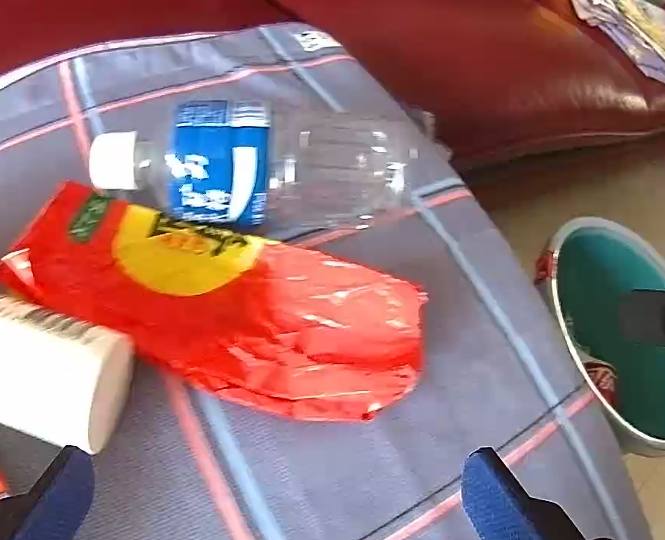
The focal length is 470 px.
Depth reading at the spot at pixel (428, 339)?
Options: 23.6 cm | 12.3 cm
23.6 cm
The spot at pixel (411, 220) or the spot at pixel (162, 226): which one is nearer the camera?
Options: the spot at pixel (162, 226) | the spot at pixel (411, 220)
the spot at pixel (162, 226)
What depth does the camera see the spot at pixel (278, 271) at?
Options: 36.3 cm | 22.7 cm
22.7 cm
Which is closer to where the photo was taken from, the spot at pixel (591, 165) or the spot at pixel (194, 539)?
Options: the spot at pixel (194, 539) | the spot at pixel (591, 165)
the spot at pixel (194, 539)
